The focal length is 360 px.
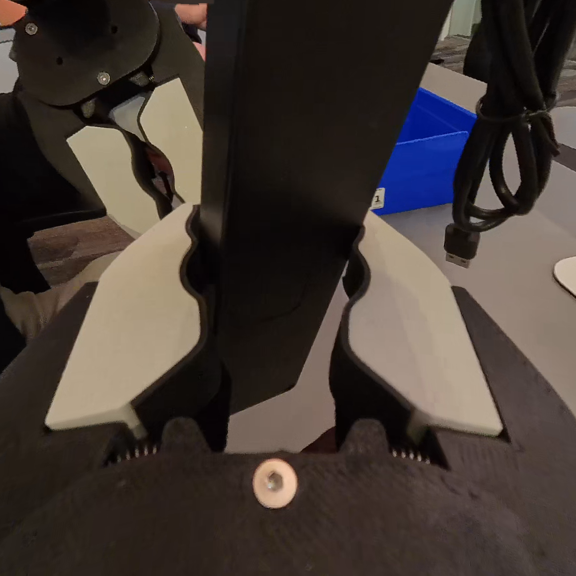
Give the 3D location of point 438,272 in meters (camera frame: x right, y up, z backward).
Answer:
(0.040, 0.005, -0.096)

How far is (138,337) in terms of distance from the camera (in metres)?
0.08

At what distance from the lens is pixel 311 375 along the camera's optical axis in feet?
1.03

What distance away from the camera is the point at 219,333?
11.3 cm

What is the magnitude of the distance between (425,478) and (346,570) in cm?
1.6

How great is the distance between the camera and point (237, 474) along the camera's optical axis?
5.4cm

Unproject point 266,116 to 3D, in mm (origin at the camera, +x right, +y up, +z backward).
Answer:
(-4, 35, -69)

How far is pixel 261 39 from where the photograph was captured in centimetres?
5.7

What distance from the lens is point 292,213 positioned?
0.09 meters

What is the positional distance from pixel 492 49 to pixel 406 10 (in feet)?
0.09

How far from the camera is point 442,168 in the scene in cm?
42.8

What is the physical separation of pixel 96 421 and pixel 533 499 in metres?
0.07

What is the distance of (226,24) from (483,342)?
0.267 ft

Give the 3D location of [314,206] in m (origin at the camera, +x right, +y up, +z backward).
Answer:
(0.007, 0.022, -0.093)

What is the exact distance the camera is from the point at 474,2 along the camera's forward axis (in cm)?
401.1

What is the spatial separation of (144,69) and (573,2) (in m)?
0.16

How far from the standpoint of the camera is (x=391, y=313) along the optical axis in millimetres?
84

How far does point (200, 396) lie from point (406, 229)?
1.352 feet
